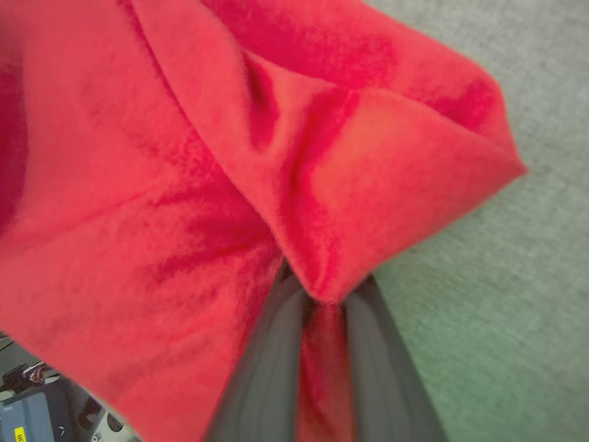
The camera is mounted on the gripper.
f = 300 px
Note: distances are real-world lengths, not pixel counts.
1. Determine the distance from point 445,24 to point 581,49.
1.5 inches
2. Please report the distance between the lens and point 445,24.
3.3 inches
3. What's the range from the camera to point 564,129?
3.0 inches
